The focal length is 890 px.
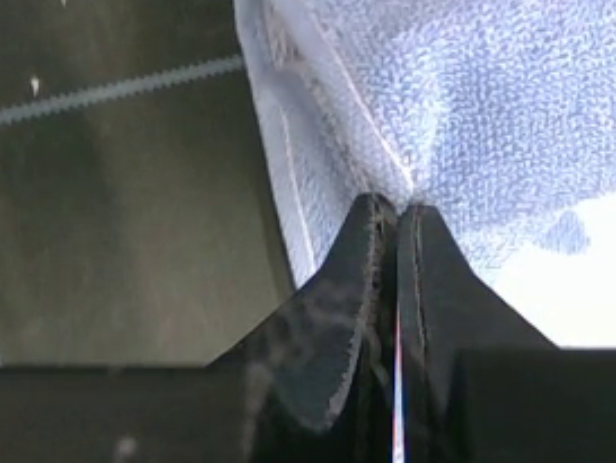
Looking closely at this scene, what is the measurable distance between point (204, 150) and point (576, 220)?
94 millimetres

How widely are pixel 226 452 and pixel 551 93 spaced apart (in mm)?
128

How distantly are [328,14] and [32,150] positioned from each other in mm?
82

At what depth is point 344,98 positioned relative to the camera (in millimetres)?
146

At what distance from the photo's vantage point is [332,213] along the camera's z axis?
206 mm

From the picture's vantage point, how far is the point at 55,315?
0.214 metres

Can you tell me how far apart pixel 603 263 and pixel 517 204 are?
0.298 ft

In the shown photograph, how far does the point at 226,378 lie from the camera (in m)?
0.036

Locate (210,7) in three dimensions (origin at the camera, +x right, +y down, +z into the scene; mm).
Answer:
(-22, -51, 202)

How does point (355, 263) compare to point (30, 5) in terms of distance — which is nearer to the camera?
point (355, 263)

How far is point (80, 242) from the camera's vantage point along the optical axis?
21.1cm

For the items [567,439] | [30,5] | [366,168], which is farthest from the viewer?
[30,5]

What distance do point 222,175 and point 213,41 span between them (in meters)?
0.031

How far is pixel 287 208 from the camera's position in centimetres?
21.3

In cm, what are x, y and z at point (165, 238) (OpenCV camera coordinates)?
(-3.3, 0.1, 21.4)

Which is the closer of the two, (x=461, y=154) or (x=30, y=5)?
(x=461, y=154)

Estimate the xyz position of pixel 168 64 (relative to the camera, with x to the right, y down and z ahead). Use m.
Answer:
(-0.032, -0.038, 0.203)

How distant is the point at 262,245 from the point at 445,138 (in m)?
0.081

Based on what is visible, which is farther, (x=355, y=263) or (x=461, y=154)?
(x=461, y=154)

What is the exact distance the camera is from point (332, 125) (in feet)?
0.493

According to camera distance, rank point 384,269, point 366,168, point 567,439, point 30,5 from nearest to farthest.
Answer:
1. point 567,439
2. point 384,269
3. point 366,168
4. point 30,5

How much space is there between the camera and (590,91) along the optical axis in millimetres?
150

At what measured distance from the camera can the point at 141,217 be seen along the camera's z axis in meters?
0.212
